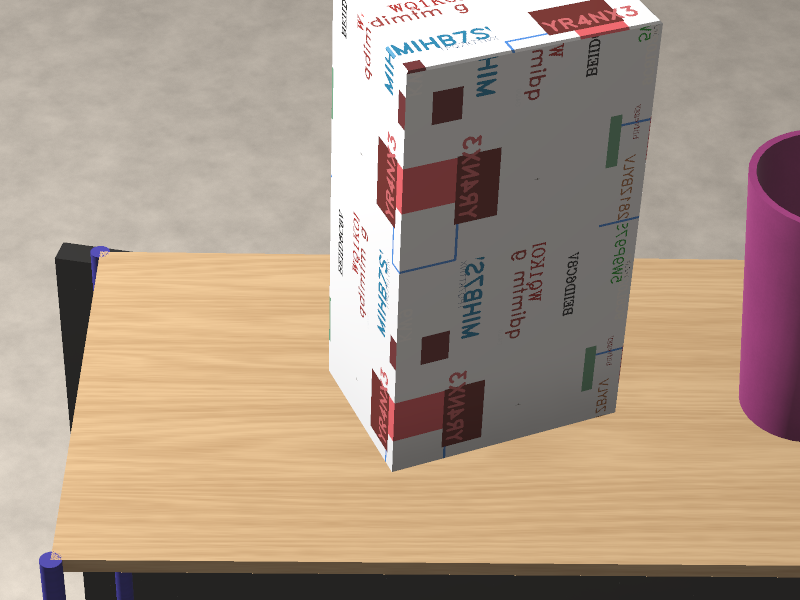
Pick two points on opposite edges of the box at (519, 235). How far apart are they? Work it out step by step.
True size ≈ 11.7 cm
Opposite edges: (330, 233), (636, 237)
Size in pixels = √((636 − 330)² + (237 − 233)²) = 306 px
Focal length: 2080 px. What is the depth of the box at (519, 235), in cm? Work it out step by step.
Depth = focal length × true size ÷ size in pixels = 2080 × 11.7 ÷ 306 = 79.5 cm
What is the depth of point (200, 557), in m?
0.757
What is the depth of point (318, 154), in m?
2.993
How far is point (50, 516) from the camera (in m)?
2.386
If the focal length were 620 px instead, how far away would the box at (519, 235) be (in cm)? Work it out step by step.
Depth = focal length × true size ÷ size in pixels = 620 × 11.7 ÷ 306 = 23.7 cm
